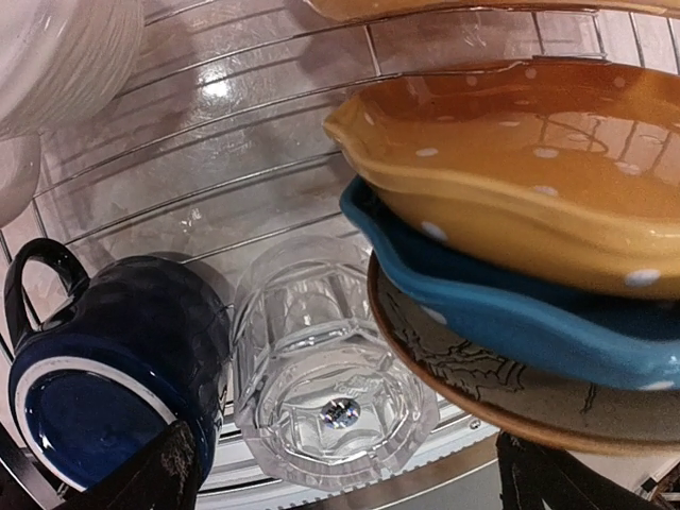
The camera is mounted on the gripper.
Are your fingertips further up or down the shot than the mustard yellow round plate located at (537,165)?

down

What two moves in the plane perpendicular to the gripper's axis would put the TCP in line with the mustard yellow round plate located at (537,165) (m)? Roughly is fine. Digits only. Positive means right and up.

[0.05, 0.07]

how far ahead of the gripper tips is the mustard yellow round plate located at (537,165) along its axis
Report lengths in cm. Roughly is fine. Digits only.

3

